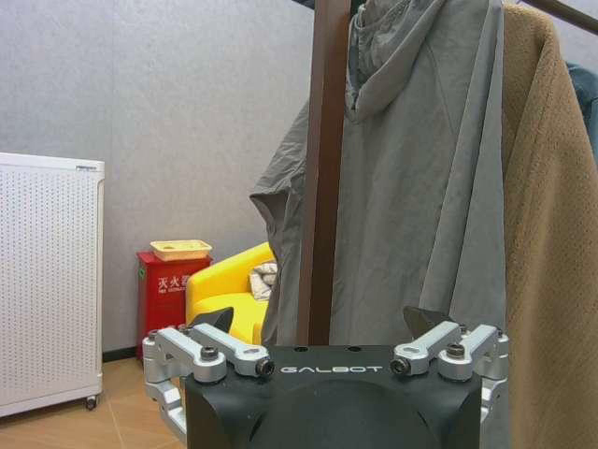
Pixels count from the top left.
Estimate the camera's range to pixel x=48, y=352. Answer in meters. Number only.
1.239

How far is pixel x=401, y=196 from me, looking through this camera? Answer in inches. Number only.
16.2

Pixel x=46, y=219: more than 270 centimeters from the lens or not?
No

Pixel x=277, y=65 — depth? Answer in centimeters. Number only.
191.5

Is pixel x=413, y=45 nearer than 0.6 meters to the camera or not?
Yes

